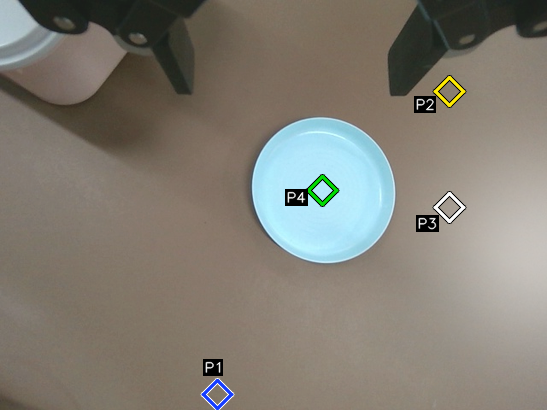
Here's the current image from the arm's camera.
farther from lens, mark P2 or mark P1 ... mark P2
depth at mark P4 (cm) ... 43.3
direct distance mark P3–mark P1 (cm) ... 38.6
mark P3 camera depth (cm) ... 45.6
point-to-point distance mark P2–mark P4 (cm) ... 24.6
